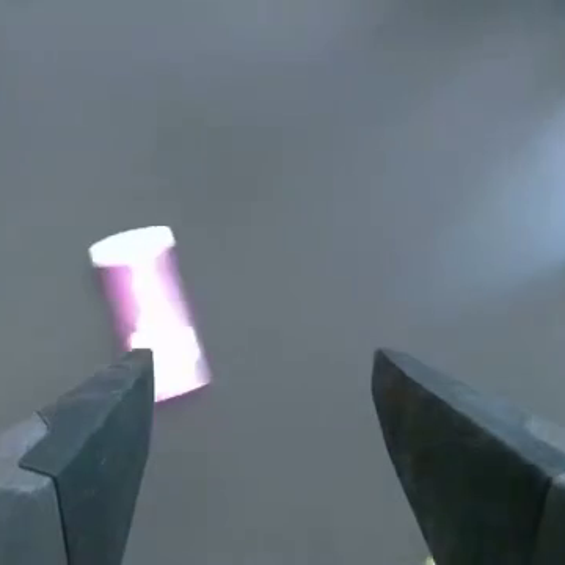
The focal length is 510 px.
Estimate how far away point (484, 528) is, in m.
0.068
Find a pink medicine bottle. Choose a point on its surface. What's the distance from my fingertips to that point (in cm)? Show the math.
Where the fingertips would meet: pixel (258, 376), depth ≈ 11.0 cm
Pink medicine bottle: pixel (149, 311), depth ≈ 20.5 cm
Ahead = object depth - fingertip depth = 20.5 - 11.0 = 9.5 cm
Right of the fingertips ≈ -3.5 cm
Down from the fingertips ≈ -0.9 cm
Straight-line distance = √(ahead² + right² + down²) = √(9.5² + (-3.5)² + (-0.9)²) = 10.2 cm
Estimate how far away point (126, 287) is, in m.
0.206
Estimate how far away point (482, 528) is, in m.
0.068
